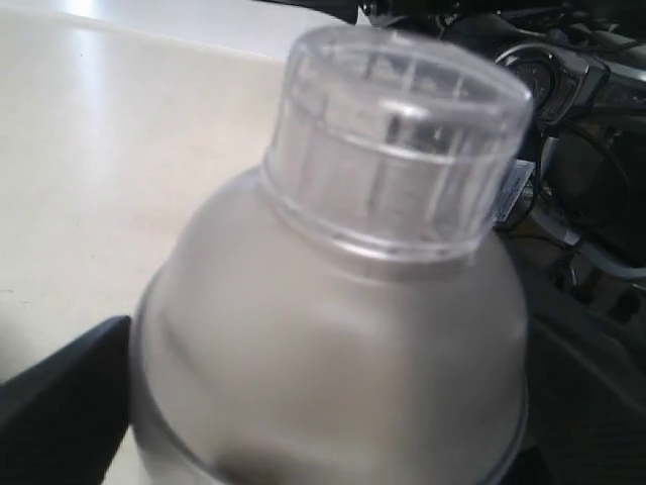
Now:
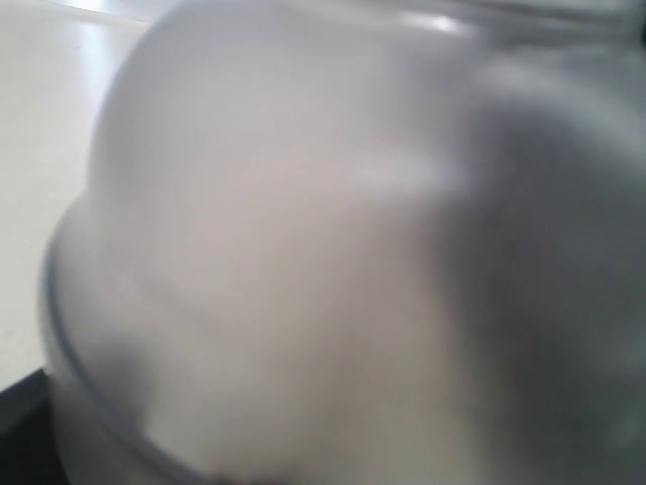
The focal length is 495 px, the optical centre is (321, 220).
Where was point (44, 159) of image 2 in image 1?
[55, 157]
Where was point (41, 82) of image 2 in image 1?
[46, 87]
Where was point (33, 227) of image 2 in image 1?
[51, 216]
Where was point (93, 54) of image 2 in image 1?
[90, 59]
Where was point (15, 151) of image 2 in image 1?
[30, 150]
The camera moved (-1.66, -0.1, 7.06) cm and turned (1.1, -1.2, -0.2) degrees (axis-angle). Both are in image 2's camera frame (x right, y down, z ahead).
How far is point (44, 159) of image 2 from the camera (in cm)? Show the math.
Match in image 1: (55, 157)
Lens distortion: small
Without the rotation = (55, 157) rotated by (-1.1, 1.2, 0.2) degrees = (69, 166)
Parallax in x = 69 - 44 = 25 px
Pixels from centre = 69 - 321 = -252 px
Depth = (focal length · move right - pixels from centre · move ahead) / parallax = (495 · (-1.66) - (-252) · 7.06) / 25 = (-821.7 - (-1779.12)) / 25 = 957.42 / 25 = 38.3 cm
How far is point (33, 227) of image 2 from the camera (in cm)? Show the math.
Match in image 1: (51, 216)
Lens distortion: small
Without the rotation = (51, 216) rotated by (-1.1, 1.2, 0.2) degrees = (64, 225)
Parallax in x = 64 - 33 = 31 px
Pixels from centre = 64 - 321 = -257 px
Depth = (focal length · move right - pixels from centre · move ahead) / parallax = (495 · (-1.66) - (-257) · 7.06) / 31 = (-821.7 - (-1814.42)) / 31 = 992.72 / 31 = 32.0 cm
